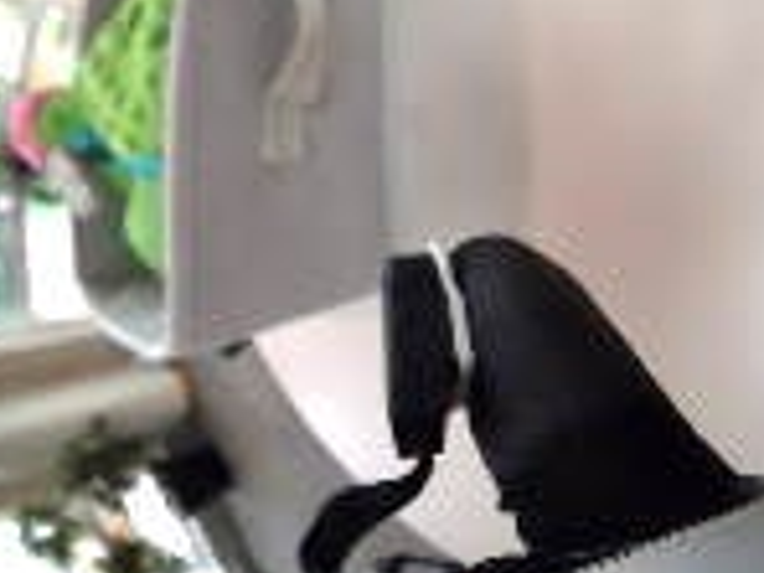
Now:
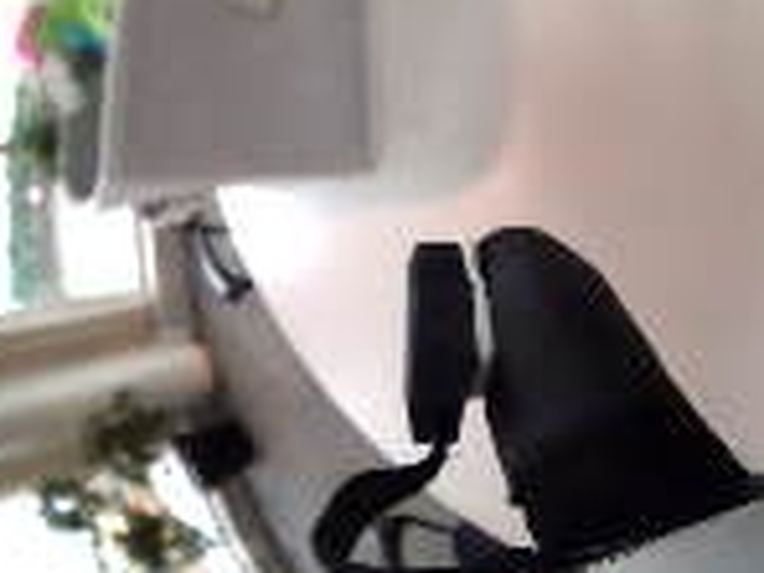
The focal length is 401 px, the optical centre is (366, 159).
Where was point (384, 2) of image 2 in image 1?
[406, 128]
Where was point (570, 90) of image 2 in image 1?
[581, 248]
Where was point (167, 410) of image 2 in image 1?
[144, 436]
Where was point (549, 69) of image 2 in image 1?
[564, 226]
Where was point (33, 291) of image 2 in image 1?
[4, 301]
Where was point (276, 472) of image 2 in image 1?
[253, 496]
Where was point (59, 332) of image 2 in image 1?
[35, 355]
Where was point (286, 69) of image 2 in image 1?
[320, 212]
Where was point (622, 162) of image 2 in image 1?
[619, 314]
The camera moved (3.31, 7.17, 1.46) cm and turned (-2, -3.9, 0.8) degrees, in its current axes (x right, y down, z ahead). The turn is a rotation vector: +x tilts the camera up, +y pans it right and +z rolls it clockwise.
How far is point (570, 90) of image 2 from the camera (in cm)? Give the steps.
Match in image 1: (581, 248)
Lens distortion: too large to triangulate
Depth ≈ 17.4 cm
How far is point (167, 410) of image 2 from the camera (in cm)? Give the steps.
Match in image 1: (144, 436)
Lens distortion: too large to triangulate
Depth ≈ 201.5 cm
